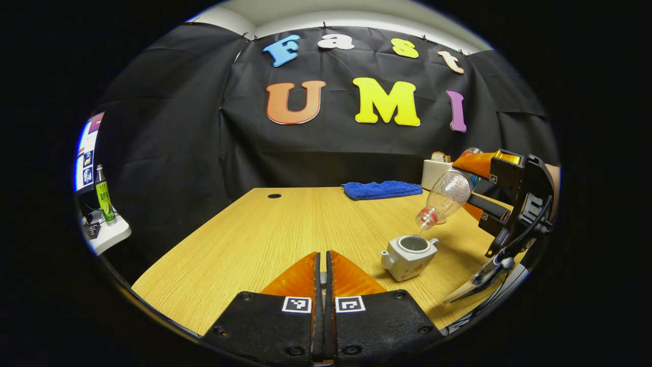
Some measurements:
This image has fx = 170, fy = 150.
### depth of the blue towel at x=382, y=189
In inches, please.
23.2 inches

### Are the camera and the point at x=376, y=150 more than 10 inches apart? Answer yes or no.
yes

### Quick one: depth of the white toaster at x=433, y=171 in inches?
24.2 inches

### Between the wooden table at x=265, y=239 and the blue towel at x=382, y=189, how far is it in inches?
18.1 inches

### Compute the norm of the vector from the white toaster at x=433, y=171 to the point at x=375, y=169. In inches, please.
11.0 inches

